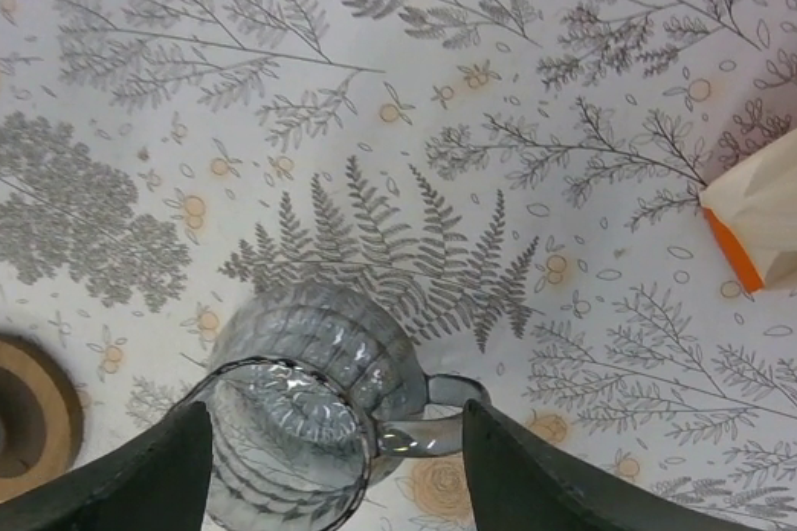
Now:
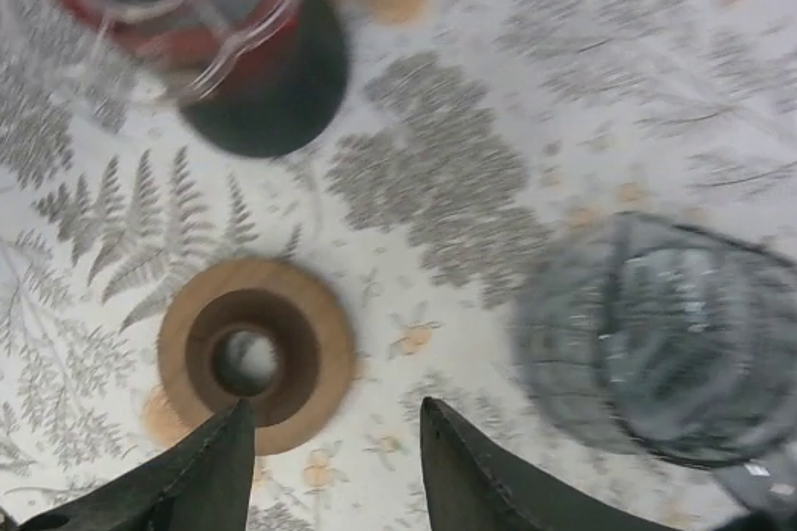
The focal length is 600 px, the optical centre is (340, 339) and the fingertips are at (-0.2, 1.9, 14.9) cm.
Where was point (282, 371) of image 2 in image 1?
[2, 427]
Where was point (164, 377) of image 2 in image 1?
out of view
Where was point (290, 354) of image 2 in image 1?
[4, 411]
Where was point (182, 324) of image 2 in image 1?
out of view
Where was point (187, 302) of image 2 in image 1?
out of view
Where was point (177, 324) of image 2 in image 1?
out of view
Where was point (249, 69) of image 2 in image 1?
out of view
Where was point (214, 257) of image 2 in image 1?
out of view
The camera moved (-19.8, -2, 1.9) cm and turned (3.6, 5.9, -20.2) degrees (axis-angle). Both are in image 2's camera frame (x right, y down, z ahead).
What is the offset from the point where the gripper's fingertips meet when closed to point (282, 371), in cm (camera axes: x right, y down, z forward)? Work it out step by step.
Match in image 1: (2, 427)
Lens distortion: small
Corrected for the turn = (2, 427) rotated by (-3.6, -5.9, 20.2) degrees = (-103, 329)
Parallax in x = -103 - 282 = -385 px
Pixels from centre = -103 - 340 = -443 px
Depth = (focal length * move right - pixels from centre * move ahead) / parallax = (600 * (-19.8) - (-443) * 1.9) / (-385) = (-11880 - (-841.7)) / (-385) = -11038.3 / (-385) = 28.7 cm
Right of the camera = (x - centre x) * depth / focal length = (282 - 340) * 28.7 / 600 = -2.8 cm
Down from the camera = (y - centre y) * depth / focal length = (371 - 339) * 28.7 / 600 = 1.5 cm
From the fingertips = (right, down, depth) - fingertips = (-2.8, 1.5, 28.7) - (-0.2, 1.9, 14.9) = (-2.6, -0.4, 13.8) cm
Between the fingers? no
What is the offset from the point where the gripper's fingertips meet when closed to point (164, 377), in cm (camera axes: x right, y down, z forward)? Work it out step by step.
Match in image 1: out of view, so can't triangulate
Depth by eye ~ 30.8 cm
Right of the camera = (x - centre x) * depth / focal length = (164 - 340) * 30.8 / 600 = -9.0 cm
Down from the camera = (y - centre y) * depth / focal length = (377 - 339) * 30.8 / 600 = 2.0 cm
From the fingertips = (right, down, depth) - fingertips = (-9.0, 2.0, 30.8) - (-0.2, 1.9, 14.9) = (-8.8, 0.1, 15.9) cm
Between the fingers? no
